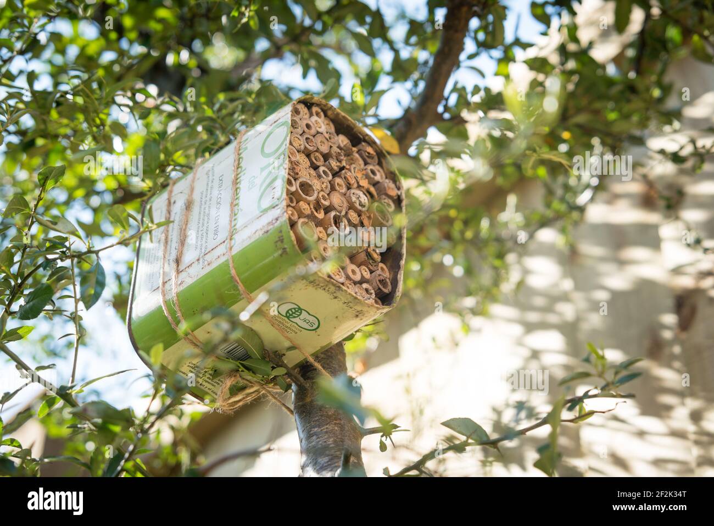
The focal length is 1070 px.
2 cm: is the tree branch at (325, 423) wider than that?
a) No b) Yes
b

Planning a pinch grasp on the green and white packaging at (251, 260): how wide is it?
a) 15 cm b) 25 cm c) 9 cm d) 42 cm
a

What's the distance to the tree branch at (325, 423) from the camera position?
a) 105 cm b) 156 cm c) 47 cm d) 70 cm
d

